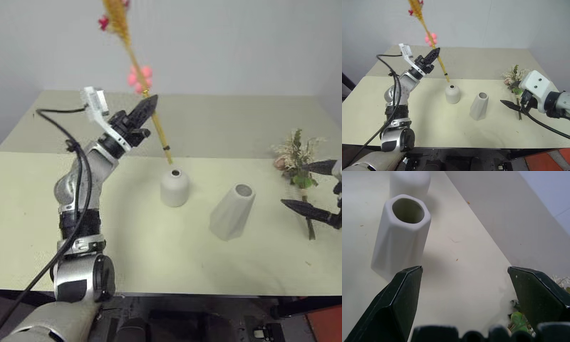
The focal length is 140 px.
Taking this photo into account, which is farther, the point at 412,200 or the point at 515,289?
the point at 412,200

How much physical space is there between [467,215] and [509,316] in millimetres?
278

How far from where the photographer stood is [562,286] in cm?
32.9

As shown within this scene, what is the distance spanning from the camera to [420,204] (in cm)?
14.5

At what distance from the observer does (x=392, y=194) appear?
0.915 ft

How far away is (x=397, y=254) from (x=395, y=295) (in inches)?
4.53

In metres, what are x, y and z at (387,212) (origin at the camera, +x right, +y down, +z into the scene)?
(-0.060, -0.039, 0.126)

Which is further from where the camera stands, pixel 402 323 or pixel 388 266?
pixel 388 266

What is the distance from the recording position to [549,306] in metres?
0.064

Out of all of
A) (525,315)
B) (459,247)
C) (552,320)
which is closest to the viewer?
(552,320)

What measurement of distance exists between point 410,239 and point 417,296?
0.072m

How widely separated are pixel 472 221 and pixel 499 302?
224mm

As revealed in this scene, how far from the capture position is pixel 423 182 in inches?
10.10

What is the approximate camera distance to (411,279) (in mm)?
79

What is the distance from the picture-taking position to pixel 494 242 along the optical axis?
15.81 inches

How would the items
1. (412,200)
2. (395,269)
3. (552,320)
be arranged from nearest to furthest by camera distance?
(552,320), (412,200), (395,269)

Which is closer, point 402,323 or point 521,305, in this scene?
point 402,323

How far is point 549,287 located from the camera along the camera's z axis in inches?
2.59

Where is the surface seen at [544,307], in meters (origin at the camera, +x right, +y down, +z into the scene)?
(0.043, 0.024, 0.067)

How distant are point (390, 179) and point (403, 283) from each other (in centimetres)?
26.3

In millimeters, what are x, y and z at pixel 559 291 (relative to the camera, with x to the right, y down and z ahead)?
(48, 16, 64)

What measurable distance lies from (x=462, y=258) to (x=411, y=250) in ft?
0.580

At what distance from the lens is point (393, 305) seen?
5.8 centimetres
